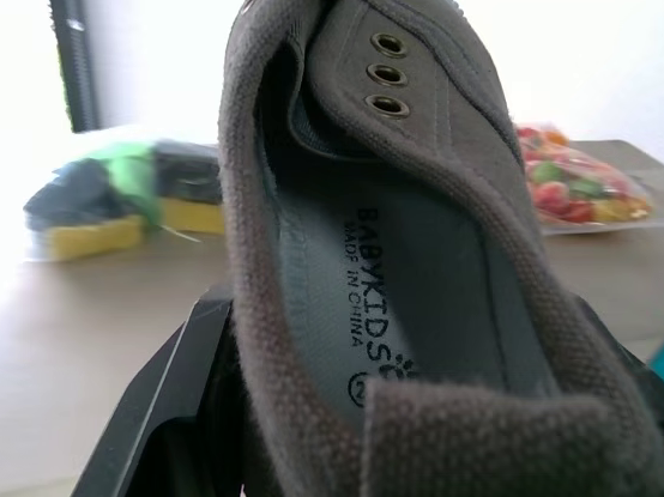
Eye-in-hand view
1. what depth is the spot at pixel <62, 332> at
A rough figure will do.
0.31 m
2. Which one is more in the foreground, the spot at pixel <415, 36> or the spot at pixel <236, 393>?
the spot at pixel <236, 393>
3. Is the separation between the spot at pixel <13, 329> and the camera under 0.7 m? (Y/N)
Y
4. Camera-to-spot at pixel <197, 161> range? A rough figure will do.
0.40 m
